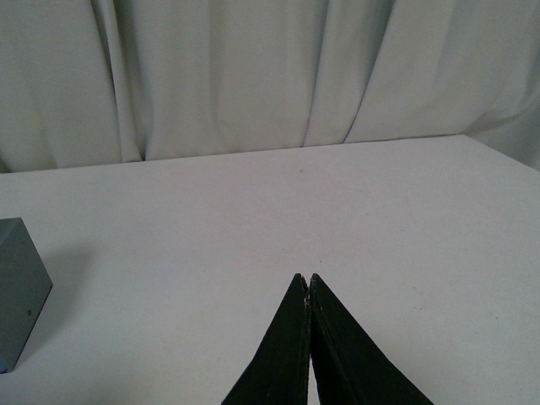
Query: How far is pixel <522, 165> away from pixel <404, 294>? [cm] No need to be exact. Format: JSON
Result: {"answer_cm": 42}
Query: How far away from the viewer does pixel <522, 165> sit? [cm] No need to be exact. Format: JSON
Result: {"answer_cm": 57}
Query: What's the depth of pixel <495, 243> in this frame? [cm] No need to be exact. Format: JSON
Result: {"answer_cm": 39}
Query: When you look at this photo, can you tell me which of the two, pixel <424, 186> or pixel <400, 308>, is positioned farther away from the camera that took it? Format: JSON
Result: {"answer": "pixel <424, 186>"}
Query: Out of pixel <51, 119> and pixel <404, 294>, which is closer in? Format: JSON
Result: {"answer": "pixel <404, 294>"}
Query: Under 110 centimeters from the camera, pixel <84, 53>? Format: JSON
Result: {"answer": true}
